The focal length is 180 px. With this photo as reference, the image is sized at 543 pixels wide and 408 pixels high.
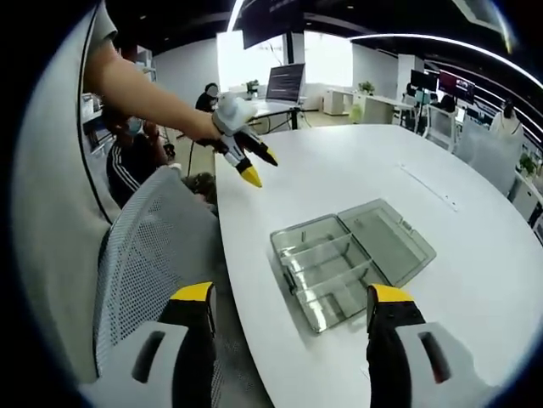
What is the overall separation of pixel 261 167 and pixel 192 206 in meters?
0.279

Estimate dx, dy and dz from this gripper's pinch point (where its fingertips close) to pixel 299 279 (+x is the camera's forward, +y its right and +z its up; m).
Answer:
(0.128, 0.011, -0.054)

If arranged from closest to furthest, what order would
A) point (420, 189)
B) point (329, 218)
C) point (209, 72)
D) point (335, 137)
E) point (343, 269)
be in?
point (343, 269), point (329, 218), point (420, 189), point (335, 137), point (209, 72)

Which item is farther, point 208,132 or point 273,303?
point 208,132

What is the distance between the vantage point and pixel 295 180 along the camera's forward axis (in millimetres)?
469

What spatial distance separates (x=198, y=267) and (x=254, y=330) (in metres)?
0.138

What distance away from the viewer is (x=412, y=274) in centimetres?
20.0

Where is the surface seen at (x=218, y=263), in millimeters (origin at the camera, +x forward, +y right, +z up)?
(302, -124, -105)

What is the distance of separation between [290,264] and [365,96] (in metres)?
4.143

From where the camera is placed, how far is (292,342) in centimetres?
18.2

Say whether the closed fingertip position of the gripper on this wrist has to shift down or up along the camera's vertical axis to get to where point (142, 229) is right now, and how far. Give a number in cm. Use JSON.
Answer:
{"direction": "up", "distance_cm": 2.4}

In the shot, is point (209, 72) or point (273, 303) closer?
point (273, 303)

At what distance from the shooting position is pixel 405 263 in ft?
0.770

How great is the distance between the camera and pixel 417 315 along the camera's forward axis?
0.188 ft

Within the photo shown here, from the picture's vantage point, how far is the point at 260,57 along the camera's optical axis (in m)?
2.922

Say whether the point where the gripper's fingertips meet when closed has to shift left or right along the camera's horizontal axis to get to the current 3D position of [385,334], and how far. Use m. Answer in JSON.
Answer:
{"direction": "right", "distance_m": 0.031}

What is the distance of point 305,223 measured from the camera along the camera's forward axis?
0.938 feet

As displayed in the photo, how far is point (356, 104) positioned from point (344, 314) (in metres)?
4.315

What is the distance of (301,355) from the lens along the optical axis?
0.549 ft

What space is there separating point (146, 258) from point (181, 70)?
448.8 cm

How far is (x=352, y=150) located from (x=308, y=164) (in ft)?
0.695

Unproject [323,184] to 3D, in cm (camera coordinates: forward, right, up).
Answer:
(45.0, 9.8, 5.8)

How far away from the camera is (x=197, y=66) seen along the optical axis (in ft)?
8.766

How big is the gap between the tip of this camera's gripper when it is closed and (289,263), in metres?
0.115

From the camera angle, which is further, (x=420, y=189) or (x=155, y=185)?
(x=420, y=189)

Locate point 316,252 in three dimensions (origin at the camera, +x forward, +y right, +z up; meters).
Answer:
(0.249, 0.045, -0.065)

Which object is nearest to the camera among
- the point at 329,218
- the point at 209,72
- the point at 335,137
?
the point at 329,218
